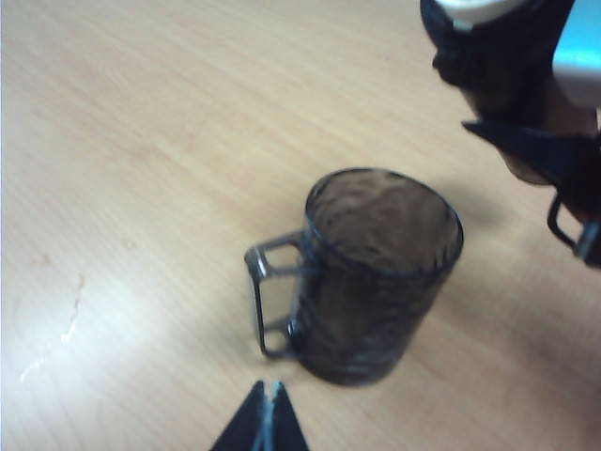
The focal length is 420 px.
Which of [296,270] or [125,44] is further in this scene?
[125,44]

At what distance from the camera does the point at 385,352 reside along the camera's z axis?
22.0cm

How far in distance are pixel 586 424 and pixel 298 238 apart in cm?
19.9

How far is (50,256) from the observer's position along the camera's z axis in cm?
27.5

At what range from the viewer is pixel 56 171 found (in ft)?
1.100

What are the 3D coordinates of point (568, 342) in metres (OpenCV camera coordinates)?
(0.172, 0.077, 0.284)

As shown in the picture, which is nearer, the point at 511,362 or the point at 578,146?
the point at 578,146

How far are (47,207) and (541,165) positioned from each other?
1.039ft

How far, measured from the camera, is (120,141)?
1.237 ft

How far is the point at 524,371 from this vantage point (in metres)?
0.262

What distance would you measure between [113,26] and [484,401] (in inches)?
23.42

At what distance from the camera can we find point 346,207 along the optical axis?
239 millimetres

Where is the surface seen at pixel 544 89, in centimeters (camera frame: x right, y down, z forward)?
(10.3, -6.0, 18.6)

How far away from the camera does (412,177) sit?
1.322 feet

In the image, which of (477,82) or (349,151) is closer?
(477,82)

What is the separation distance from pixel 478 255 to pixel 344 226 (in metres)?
0.143

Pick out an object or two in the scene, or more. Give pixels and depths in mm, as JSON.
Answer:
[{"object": "thermos lid", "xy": [499, 47], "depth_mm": 163}, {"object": "cup", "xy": [376, 273], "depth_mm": 176}]

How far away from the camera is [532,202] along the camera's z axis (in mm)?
400
